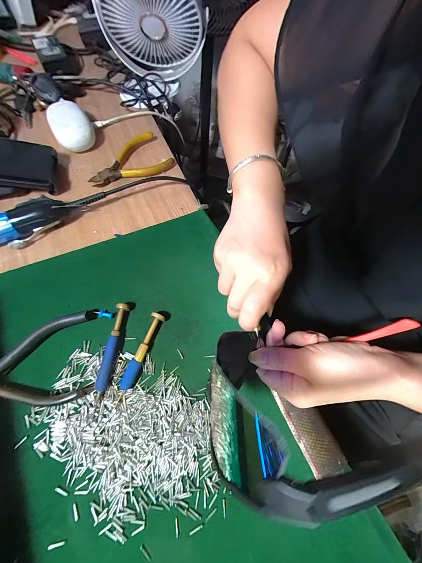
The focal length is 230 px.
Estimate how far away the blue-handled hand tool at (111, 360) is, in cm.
23.8
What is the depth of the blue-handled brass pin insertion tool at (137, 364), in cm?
23.6
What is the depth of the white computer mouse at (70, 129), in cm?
36.7
